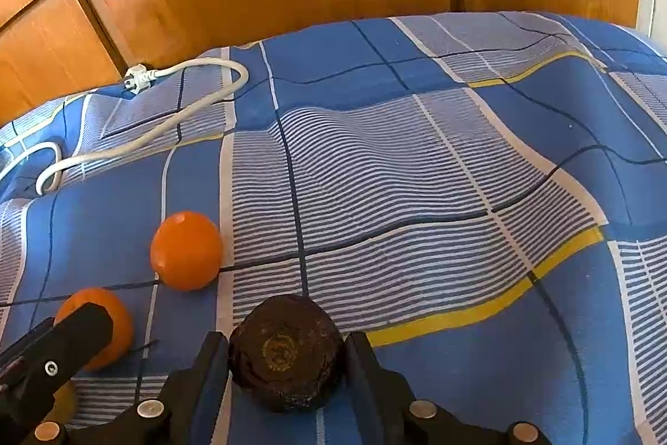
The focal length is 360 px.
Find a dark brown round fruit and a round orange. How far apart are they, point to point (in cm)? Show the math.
Dark brown round fruit: at (288, 347), depth ≈ 10.5 cm
Round orange: at (185, 253), depth ≈ 15.3 cm
Difference across the image ≈ 5.3 cm
Depth difference = 15.3 - 10.5 = 4.8 cm
Total distance = √(difference across the image² + depth difference²) = √(5.3² + 4.8²) = 7.2 cm
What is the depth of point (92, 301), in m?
0.144
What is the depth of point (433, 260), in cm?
14.3
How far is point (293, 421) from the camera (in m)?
0.118
